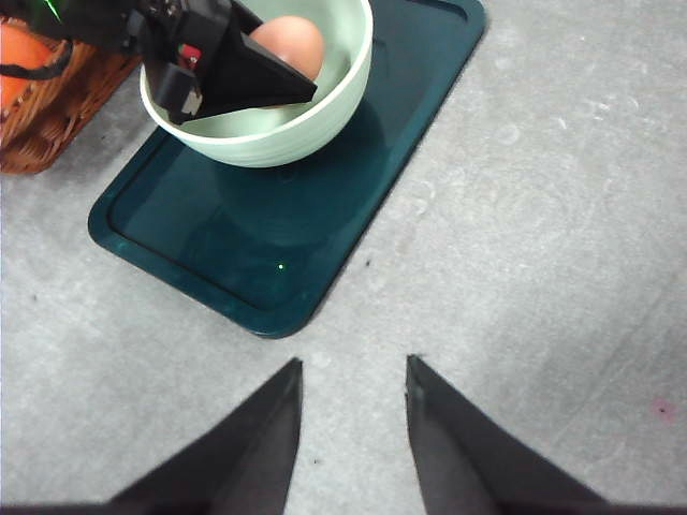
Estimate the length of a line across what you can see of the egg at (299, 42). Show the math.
Real size ~ 3.6 cm
Edge pixels: (269, 21), (323, 59)
Apparent size = sqrt((323 - 269)**2 + (59 - 21)**2) = 66 px
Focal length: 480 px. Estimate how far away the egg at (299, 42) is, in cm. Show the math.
Distance = focal length * real size / apparent size = 480 * 3.6 / 66 = 26.2 cm
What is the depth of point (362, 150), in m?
0.301
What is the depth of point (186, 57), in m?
0.226
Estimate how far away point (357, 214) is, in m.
0.282
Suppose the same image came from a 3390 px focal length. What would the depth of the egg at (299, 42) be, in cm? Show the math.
Distance = focal length * real size / apparent size = 3390 * 3.6 / 66 = 184.9 cm
